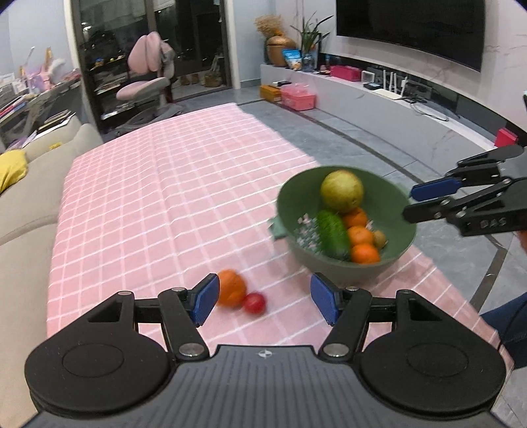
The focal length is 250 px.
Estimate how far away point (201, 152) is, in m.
0.606
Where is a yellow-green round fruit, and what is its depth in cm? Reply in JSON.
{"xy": [343, 192], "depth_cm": 33.4}
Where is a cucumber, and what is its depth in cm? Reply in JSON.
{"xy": [333, 235], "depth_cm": 28.3}
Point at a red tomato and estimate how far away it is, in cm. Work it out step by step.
Position in the image: (254, 303)
Edge pixels: (243, 300), (266, 307)
Apparent size = sqrt((266 - 243)**2 + (307 - 300)**2) = 24 px
Actual size ~ 2.9 cm
Distance = focal length * actual size / apparent size = 250 * 2.9 / 24 = 30.2 cm
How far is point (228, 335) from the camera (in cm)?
27.0
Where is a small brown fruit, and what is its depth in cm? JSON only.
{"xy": [379, 238], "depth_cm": 33.8}
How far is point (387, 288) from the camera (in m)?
0.299
